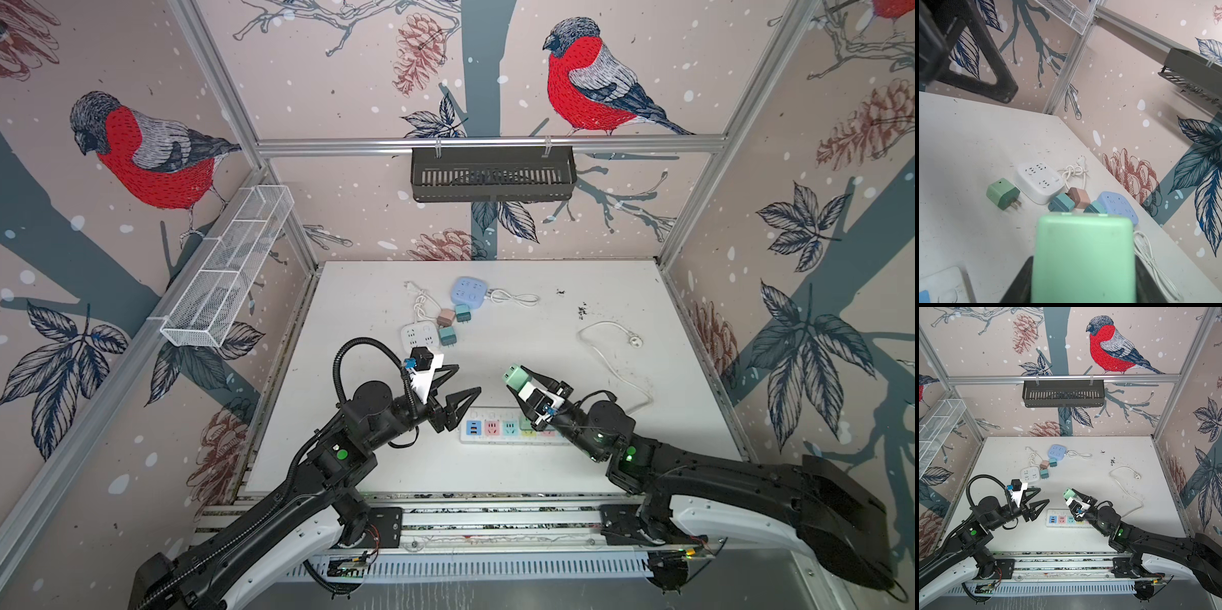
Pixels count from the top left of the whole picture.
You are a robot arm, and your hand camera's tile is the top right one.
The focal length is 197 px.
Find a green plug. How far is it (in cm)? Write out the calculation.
Position in the image: (1002, 194)
Opposite edges: (992, 183), (1017, 206)
Apparent span = sqrt((1017 - 992)**2 + (206 - 183)**2) = 34 px
Real span ~ 6.4 cm
Distance = focal length * real span / apparent span = 197 * 6.4 / 34 = 37.1 cm
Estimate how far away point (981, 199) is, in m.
0.351
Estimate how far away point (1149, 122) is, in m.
0.658
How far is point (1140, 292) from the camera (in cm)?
7.3
